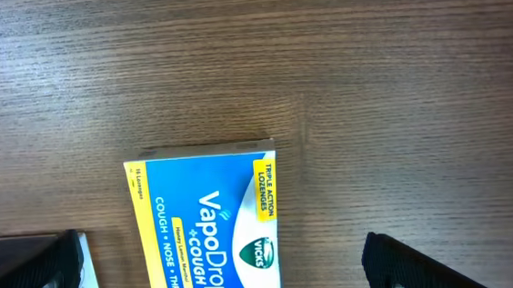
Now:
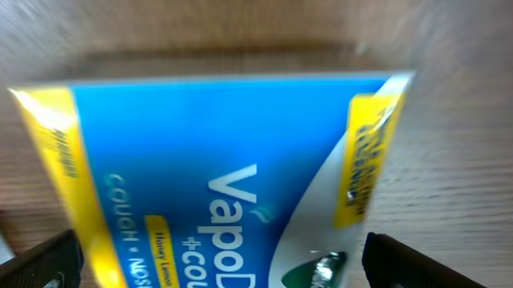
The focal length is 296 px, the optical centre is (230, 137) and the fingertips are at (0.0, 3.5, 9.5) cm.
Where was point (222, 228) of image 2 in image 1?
[206, 223]
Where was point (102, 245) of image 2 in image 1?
[150, 235]
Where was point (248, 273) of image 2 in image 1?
[222, 250]
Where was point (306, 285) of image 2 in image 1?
[253, 259]
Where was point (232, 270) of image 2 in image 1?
[214, 249]
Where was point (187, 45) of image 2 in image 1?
[194, 142]
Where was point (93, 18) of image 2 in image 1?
[153, 132]
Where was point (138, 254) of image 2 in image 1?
[167, 241]
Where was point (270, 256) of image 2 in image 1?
[231, 239]
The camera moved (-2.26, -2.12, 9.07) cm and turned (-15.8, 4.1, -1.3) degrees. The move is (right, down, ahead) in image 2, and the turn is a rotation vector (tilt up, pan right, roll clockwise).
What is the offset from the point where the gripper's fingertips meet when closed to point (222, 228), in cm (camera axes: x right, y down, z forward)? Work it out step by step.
Match in image 1: (206, 223)
Lens distortion: small
Corrected for the turn = (206, 223) rotated by (15.8, -4.1, 1.3) degrees = (185, 139)
Disparity in y = 139 − 228 = -89 px
Pixels from centre = 139 − 137 = 2 px
Depth = (focal length × move down − pixels from centre × move ahead) / disparity = (296 × (-2.12) − 2 × 9.07) / (-89) = (-627.52 − 18.14) / (-89) = -645.66 / (-89) = 7.3 cm
Right of the camera = (x − centre x) × depth / focal length = (222 − 230) × 7.3 / 296 = -0.2 cm
Down from the camera = (y − centre y) × depth / focal length = (228 − 137) × 7.3 / 296 = 2.2 cm
From the fingertips = (right, down, depth) − fingertips = (-0.2, 2.2, 7.3) − (0.0, 3.5, 9.5) = (-0.2, -1.3, -2.2) cm
Would closing now pinch that exact spot? no
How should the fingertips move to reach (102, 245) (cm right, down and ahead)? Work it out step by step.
Match in image 1: (150, 235)
Lens distortion: small
Corrected for the turn = (150, 235) rotated by (15.8, -4.1, 1.3) degrees = (130, 149)
Disparity in y = 149 − 245 = -96 px
Pixels from centre = 149 − 137 = 12 px
Depth = (focal length × move down − pixels from centre × move ahead) / disparity = (296 × (-2.12) − 12 × 9.07) / (-96) = (-627.52 − 108.84) / (-96) = -736.36 / (-96) = 7.7 cm
Right of the camera = (x − centre x) × depth / focal length = (102 − 230) × 7.7 / 296 = -3.3 cm
Down from the camera = (y − centre y) × depth / focal length = (245 − 137) × 7.7 / 296 = 2.8 cm
From the fingertips = (right, down, depth) − fingertips = (-3.3, 2.8, 7.7) − (0.0, 3.5, 9.5) = (-3.3, -0.7, -1.8) cm
Would closing now pinch that exact spot? maybe
